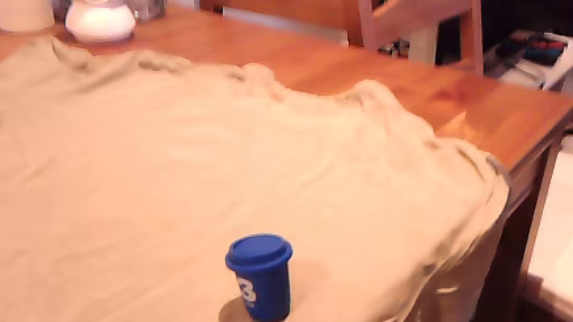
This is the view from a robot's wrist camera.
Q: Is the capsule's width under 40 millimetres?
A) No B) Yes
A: B)
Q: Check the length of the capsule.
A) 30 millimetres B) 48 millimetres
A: B)
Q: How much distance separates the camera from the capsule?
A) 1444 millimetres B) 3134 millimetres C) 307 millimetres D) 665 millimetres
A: C)
